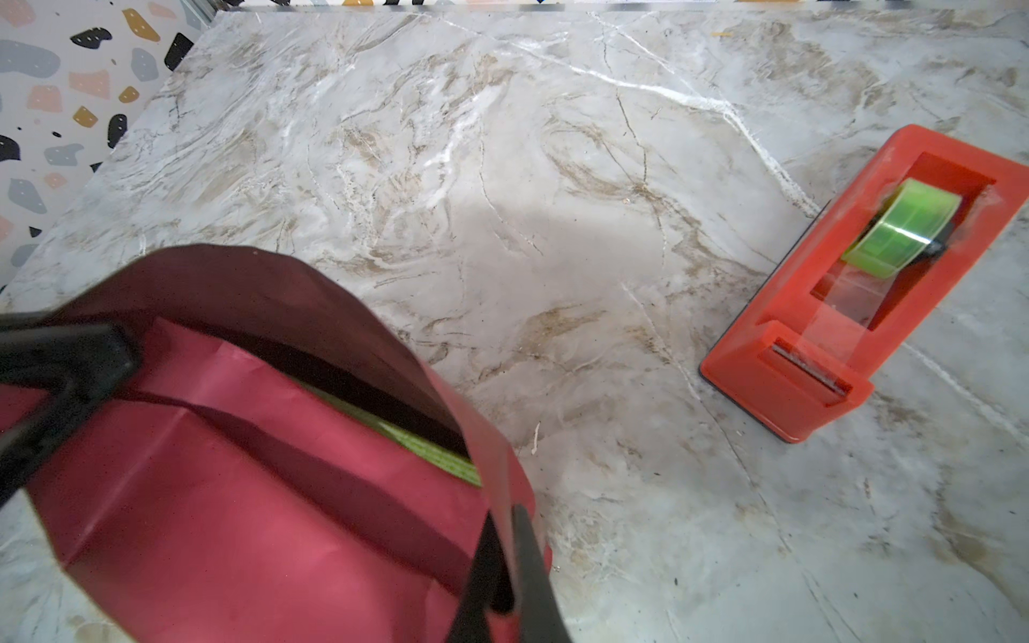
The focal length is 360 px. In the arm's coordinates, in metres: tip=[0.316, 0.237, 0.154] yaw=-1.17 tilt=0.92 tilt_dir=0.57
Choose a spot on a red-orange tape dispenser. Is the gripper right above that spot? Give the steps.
Red-orange tape dispenser: pixel (869, 279)
Spot straight below the gripper: (553, 505)
Gap right in the image: about 0.158 m
Gap up in the image: about 0.091 m
Image right, in the arm's axes = (cos(yaw), sin(yaw)) = (cos(-1.17), sin(-1.17)) = (0.390, -0.921)
Image up, in the arm's axes = (-sin(yaw), cos(yaw)) = (0.921, 0.390)
Move = gap right * image right + gap up * image up = 0.158 * (0.390, -0.921) + 0.091 * (0.921, 0.390) = (0.145, -0.110) m
Target = tip + move = (0.316, 0.237) + (0.145, -0.110) = (0.461, 0.127) m
Length of the move = sqrt(0.145^2 + (-0.110)^2) = 0.182 m
Lined up (within 0.02 m)? 0.182 >= 0.02, so no
